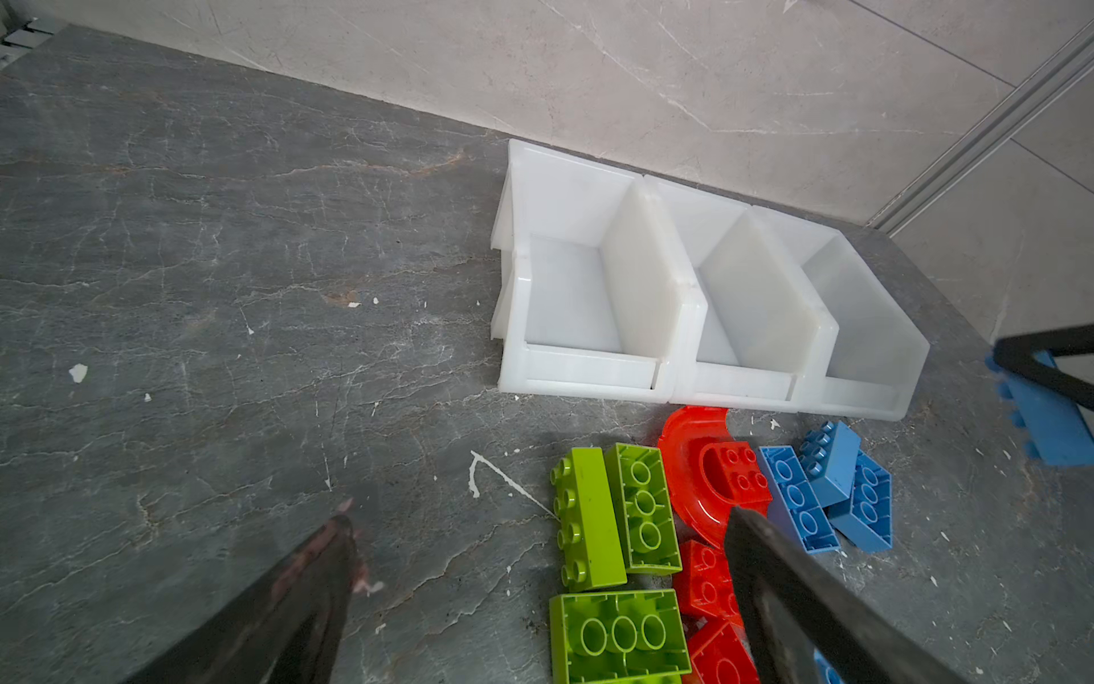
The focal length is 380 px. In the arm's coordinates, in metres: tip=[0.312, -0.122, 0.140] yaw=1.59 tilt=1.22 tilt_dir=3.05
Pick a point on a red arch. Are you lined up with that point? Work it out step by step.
Red arch: at (693, 468)
Spot straight below the gripper: (466, 622)
Error right in the picture: about 0.139 m
Error up in the picture: about 0.080 m
Picture right, in the arm's axes = (cos(yaw), sin(yaw)) = (cos(1.59), sin(1.59)) = (-0.019, 1.000)
Picture up, in the arm's axes = (-sin(yaw), cos(yaw)) = (-1.000, -0.019)
Move = error right * picture right + error up * picture up = 0.139 * (-0.019, 1.000) + 0.080 * (-1.000, -0.019) = (-0.083, 0.137) m
Goal = tip + move = (0.312, -0.122) + (-0.083, 0.137) = (0.229, 0.015) m
Distance to move = sqrt((-0.083)^2 + 0.137^2) = 0.160 m
Lined up (within 0.02 m)? 0.160 >= 0.02, so no
